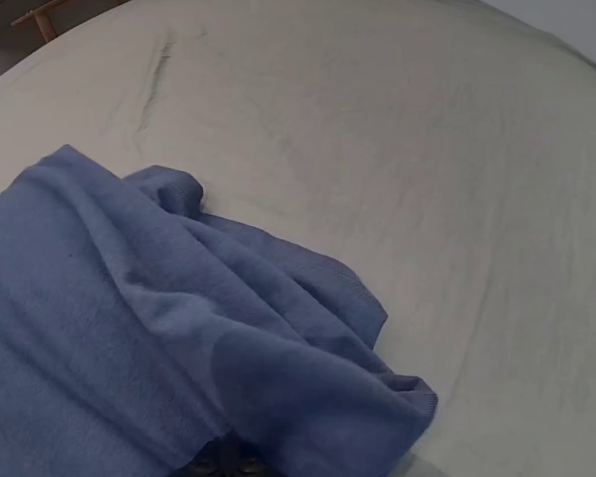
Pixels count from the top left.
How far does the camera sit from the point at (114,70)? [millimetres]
Around 337 millimetres.
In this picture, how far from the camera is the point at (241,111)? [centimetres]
About 24.0 centimetres.
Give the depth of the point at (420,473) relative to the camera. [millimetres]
The depth is 97 millimetres.
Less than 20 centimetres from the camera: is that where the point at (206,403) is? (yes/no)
Yes.
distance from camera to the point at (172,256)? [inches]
Close to 4.9 inches.
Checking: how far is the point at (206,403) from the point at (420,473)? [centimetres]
Looks like 8.8 centimetres.
